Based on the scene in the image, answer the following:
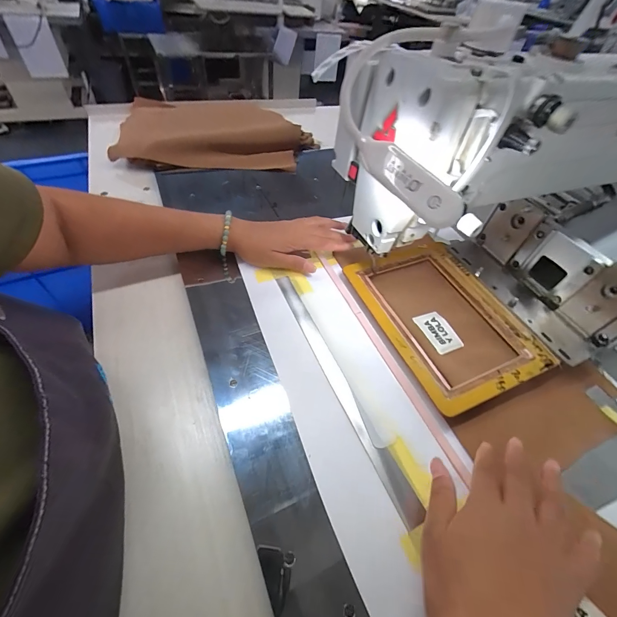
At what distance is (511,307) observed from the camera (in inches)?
15.60

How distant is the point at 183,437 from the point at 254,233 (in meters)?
0.27

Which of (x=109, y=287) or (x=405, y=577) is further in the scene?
(x=109, y=287)

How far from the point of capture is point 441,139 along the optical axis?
25.2 centimetres

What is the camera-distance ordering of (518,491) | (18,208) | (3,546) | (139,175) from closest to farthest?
1. (3,546)
2. (518,491)
3. (18,208)
4. (139,175)

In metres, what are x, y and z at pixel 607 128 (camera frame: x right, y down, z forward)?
(0.312, -0.188, 0.321)

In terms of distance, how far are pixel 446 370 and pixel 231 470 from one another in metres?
0.26

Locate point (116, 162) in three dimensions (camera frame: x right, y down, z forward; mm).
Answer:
(-368, -279, 588)

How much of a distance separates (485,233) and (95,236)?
535mm

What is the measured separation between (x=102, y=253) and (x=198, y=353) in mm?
177

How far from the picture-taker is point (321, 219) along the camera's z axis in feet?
1.50

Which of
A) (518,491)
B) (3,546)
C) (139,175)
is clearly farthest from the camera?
(139,175)

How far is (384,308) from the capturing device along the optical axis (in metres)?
0.39

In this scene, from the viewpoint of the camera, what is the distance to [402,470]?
292 mm

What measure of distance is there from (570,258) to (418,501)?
1.127ft

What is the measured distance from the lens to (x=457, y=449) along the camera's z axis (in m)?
0.31

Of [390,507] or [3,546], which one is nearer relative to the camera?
[3,546]

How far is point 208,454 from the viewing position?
0.30 m

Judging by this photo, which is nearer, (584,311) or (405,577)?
(405,577)

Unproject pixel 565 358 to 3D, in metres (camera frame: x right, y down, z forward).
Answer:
(0.295, 0.057, 0.352)

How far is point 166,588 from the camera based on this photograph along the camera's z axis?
23.6 centimetres

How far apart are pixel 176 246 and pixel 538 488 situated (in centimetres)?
45.4

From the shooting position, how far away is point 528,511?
0.726ft
